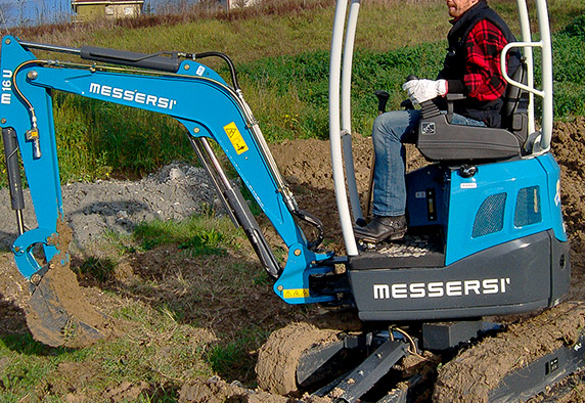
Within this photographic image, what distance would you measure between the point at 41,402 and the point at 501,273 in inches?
114

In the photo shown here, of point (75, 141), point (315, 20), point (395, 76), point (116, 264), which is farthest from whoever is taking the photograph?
point (315, 20)

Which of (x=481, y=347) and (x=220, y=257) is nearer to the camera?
(x=481, y=347)

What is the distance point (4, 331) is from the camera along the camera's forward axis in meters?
5.74

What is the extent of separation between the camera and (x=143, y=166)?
10.6 m

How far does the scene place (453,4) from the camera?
4106mm

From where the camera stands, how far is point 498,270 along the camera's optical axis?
13.0ft

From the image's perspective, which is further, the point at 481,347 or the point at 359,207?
the point at 359,207

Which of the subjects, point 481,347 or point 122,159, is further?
point 122,159

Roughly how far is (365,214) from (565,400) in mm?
1654

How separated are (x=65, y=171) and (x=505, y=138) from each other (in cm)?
732

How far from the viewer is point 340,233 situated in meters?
7.69

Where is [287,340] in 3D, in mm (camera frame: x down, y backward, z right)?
(793, -4277, -26)

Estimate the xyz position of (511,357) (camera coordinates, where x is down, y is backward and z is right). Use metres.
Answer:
(0.81, -3.85, 1.13)

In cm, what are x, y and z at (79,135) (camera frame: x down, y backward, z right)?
(-91, -1024, -293)

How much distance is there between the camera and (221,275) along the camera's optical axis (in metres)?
6.54

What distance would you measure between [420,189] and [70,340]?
7.98ft

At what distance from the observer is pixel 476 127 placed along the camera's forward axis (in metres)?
3.96

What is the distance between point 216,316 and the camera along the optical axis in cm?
577

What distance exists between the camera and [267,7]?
22.0m

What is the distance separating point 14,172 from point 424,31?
14480 millimetres

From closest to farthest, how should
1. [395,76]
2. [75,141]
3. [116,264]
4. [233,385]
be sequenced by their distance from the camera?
[233,385], [116,264], [75,141], [395,76]

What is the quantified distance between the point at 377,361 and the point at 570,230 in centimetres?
409
